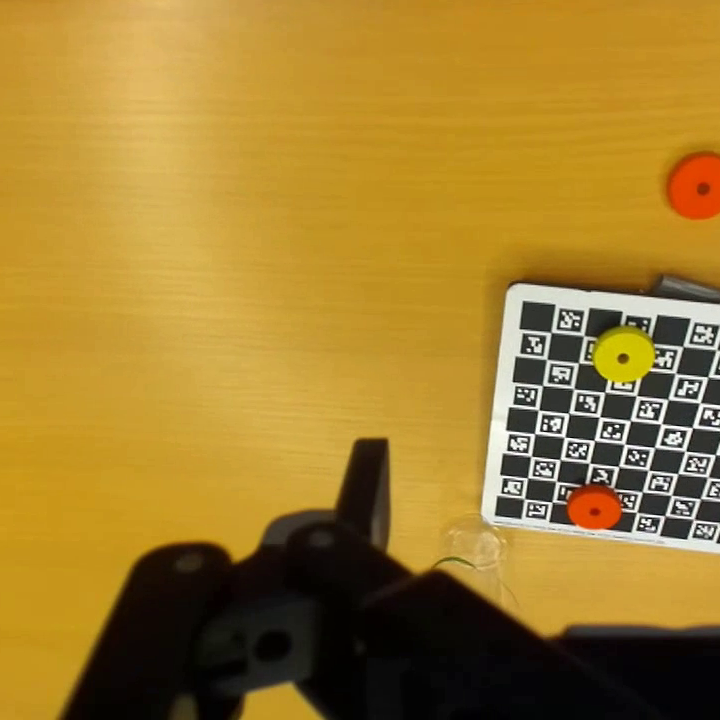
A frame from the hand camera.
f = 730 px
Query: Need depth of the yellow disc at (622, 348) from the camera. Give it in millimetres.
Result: 443
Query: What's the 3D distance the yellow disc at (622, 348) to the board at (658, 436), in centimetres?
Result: 7.9
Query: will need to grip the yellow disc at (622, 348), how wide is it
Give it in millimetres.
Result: 37
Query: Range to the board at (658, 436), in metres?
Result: 0.485
